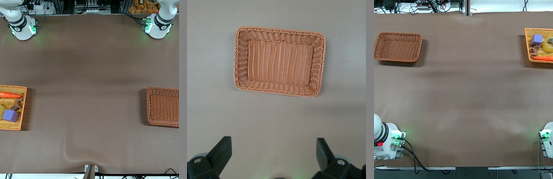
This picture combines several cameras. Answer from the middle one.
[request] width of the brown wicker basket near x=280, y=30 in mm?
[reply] 246
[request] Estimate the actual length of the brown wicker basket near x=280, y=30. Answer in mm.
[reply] 346
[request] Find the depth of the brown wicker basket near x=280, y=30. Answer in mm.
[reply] 541
